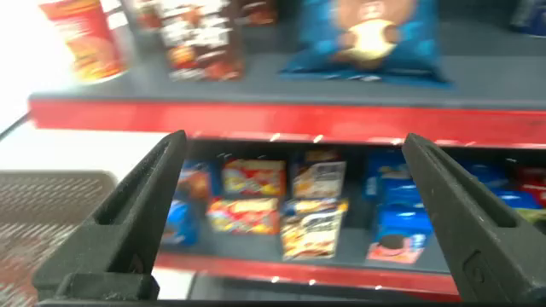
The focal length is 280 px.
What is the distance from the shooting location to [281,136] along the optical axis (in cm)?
33.3

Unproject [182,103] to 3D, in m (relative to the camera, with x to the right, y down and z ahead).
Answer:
(-0.108, -0.061, 0.342)

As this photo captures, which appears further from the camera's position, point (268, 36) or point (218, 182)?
point (218, 182)

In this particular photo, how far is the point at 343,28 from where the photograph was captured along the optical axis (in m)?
0.319

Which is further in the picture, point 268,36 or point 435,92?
point 268,36

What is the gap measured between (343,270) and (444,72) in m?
0.423

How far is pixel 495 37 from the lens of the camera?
1.467 feet

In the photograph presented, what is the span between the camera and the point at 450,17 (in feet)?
1.660

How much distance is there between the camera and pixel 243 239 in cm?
63.6

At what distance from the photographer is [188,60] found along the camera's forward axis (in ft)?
1.147

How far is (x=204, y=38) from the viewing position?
0.329m

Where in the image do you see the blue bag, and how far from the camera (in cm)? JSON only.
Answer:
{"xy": [367, 34], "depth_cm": 31.4}

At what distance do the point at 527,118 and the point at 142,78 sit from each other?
46.3 centimetres

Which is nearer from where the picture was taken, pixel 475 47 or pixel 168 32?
pixel 168 32

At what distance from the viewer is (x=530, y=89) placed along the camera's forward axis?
0.334 m

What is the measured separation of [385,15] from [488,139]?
181 mm

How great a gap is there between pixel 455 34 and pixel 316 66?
27.9 centimetres

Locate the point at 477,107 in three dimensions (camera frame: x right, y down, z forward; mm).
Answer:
(230, -52, 316)
